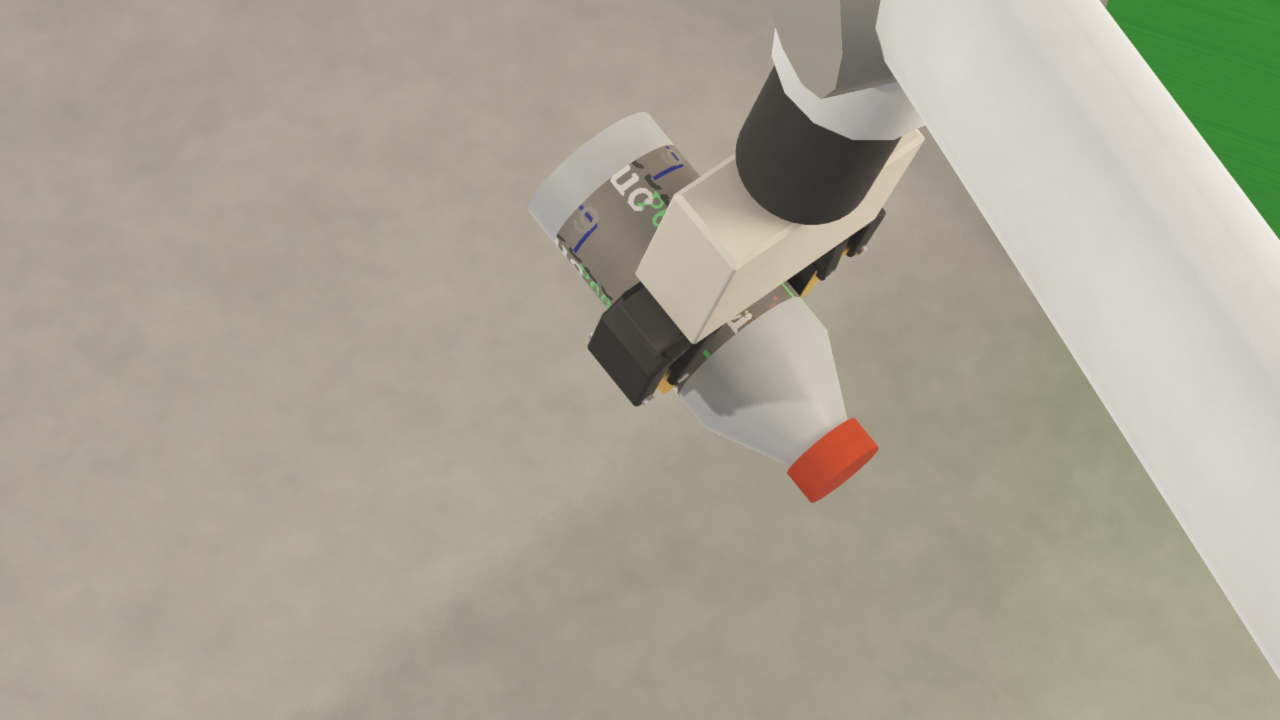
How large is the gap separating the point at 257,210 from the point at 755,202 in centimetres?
165.2

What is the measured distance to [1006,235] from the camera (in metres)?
0.852

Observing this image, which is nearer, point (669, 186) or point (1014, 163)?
point (1014, 163)

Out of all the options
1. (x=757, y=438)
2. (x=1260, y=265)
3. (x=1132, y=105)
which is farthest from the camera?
(x=757, y=438)

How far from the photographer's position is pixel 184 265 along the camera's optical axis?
265.5 centimetres

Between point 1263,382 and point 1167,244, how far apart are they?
54 millimetres

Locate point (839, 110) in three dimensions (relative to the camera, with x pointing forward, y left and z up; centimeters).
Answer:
(99.8, -5.7, 7.1)

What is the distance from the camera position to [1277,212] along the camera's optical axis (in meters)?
2.467

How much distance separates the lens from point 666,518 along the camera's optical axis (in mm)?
2476

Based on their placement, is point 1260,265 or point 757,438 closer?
point 1260,265

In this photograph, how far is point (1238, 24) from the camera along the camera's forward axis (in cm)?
237.0

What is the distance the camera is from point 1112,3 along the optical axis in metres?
2.410

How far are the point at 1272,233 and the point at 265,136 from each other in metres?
1.993

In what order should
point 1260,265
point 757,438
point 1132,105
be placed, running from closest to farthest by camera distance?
point 1260,265, point 1132,105, point 757,438

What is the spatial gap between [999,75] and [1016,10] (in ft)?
0.075

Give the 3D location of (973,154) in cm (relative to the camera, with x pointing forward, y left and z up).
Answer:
(86.6, -8.3, 5.1)

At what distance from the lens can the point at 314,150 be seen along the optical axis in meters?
2.743

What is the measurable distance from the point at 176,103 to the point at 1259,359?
209.4 centimetres

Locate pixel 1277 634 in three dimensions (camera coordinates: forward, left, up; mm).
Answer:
(726, -133, -57)

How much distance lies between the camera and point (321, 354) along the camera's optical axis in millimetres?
2590

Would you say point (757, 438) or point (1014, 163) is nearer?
point (1014, 163)

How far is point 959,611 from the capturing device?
7.927 feet

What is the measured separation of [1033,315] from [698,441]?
283 mm
